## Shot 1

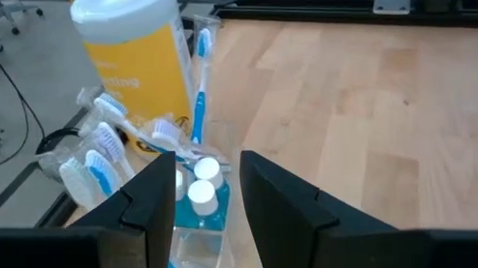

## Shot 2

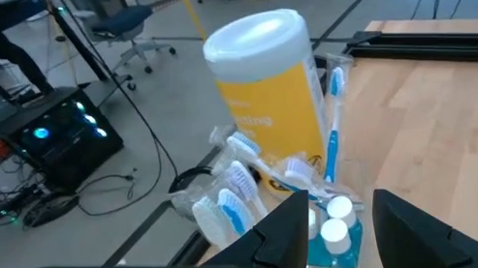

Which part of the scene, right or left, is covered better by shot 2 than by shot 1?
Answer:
Left
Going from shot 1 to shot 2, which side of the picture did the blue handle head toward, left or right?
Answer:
Right
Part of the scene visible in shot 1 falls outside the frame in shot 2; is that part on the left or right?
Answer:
Right
